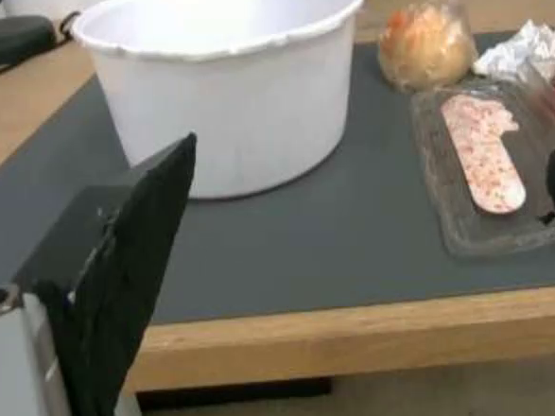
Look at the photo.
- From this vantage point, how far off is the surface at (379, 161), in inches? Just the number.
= 13.9
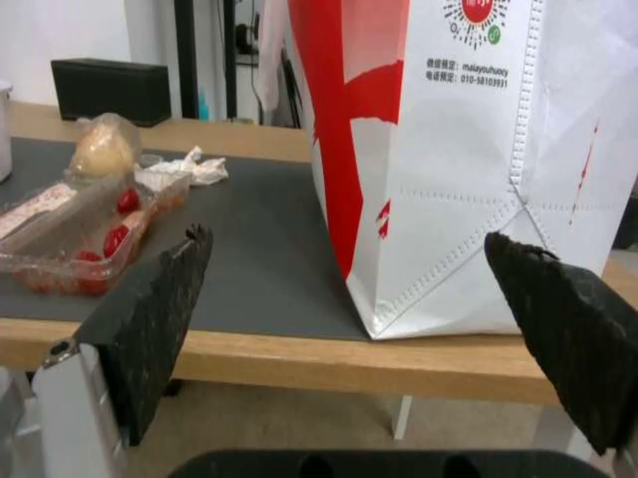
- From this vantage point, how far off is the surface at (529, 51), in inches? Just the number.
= 8.8
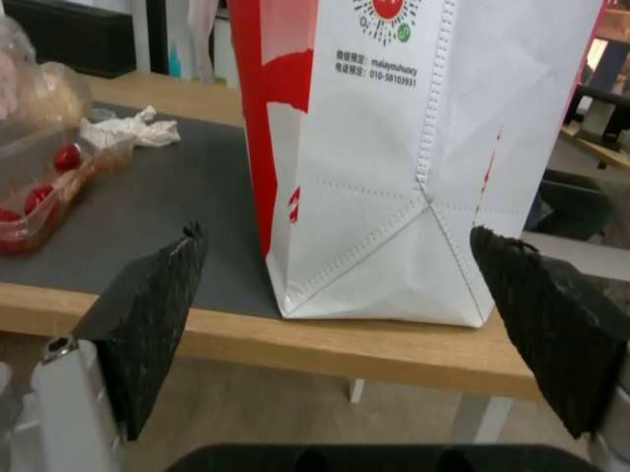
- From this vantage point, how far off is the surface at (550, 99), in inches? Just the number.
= 9.4
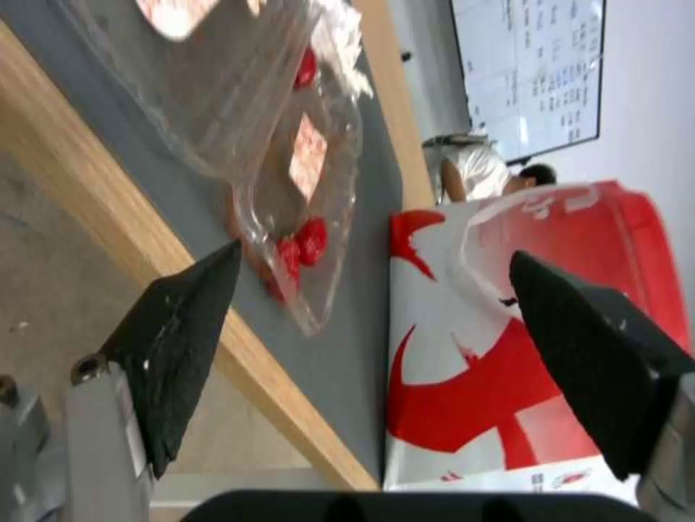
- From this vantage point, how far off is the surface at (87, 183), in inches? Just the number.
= 5.5
